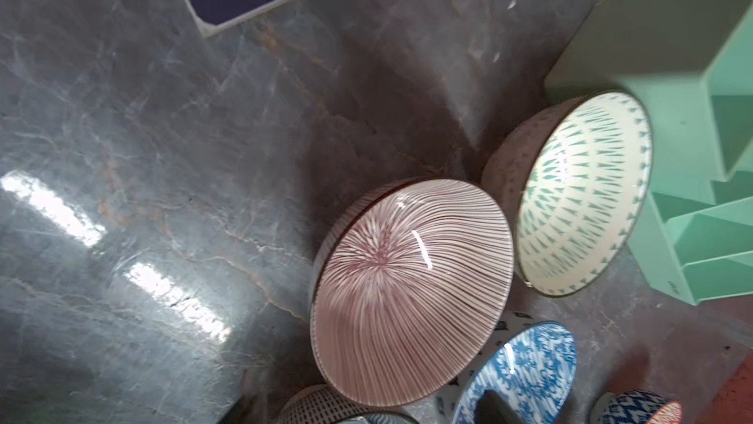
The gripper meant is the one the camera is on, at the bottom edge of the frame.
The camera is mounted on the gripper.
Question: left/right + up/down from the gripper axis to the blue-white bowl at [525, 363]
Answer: 13.1 cm to the right, then 13.3 cm down.

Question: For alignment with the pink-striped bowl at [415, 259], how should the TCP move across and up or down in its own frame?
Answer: 3.0 cm to the right, then 2.5 cm down.

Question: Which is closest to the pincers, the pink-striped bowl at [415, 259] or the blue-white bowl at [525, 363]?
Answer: The pink-striped bowl.

